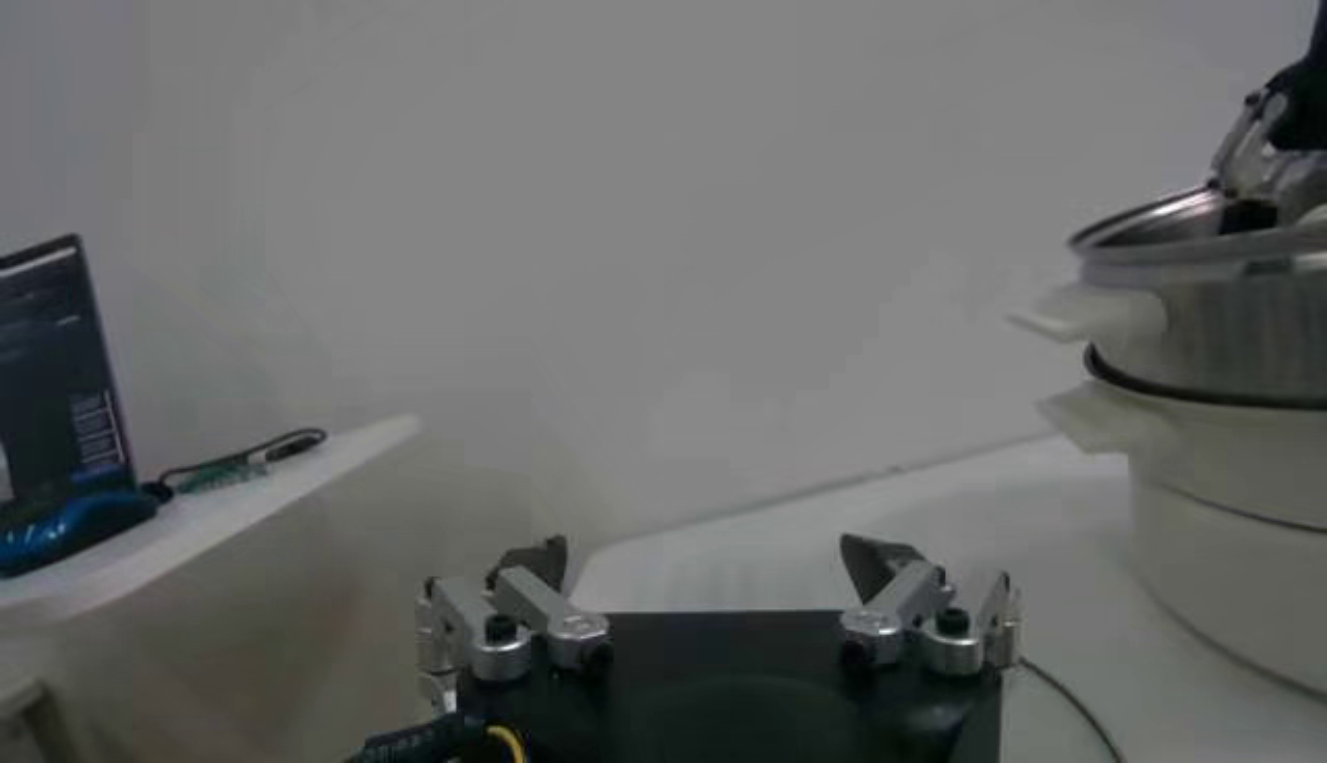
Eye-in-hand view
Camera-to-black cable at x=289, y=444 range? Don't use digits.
six hundred four millimetres
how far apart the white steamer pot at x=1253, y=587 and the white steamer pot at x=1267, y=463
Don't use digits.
sixty-eight millimetres
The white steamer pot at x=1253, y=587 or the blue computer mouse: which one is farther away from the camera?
the blue computer mouse
